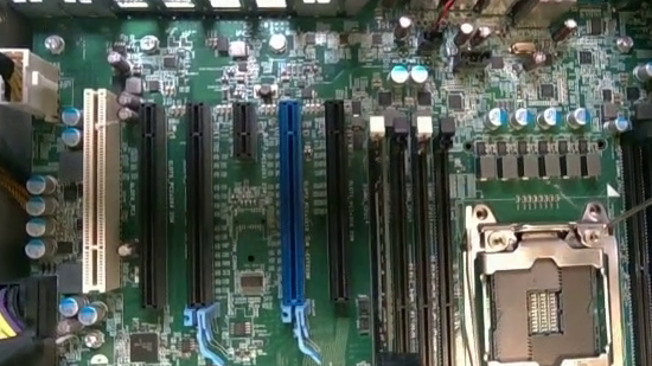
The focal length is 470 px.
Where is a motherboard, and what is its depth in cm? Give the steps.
Pixel: (274, 203)
Opposite edges: (27, 245), (607, 221)
Span in the image = sqrt((607 - 27)^2 + (245 - 221)^2) = 580 px
True span ≈ 26.2 cm
Depth = focal length * true span / span in the image = 470 * 26.2 / 580 = 21.2 cm
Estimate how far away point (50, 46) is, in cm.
20.7
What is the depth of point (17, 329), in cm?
16.5
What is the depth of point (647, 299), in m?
0.22
